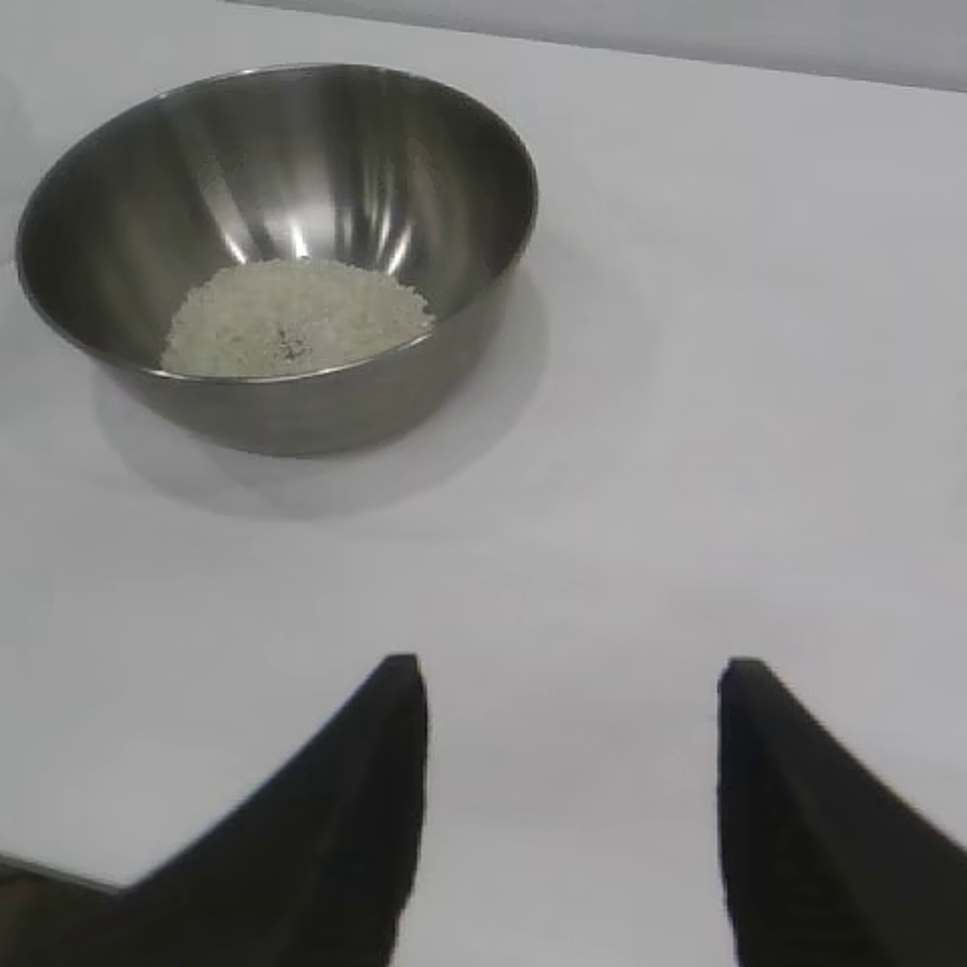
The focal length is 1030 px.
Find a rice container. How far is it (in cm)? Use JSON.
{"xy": [279, 242], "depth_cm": 39.6}
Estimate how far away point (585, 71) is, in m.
0.495
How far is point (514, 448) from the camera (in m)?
0.340
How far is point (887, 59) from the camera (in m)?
0.498
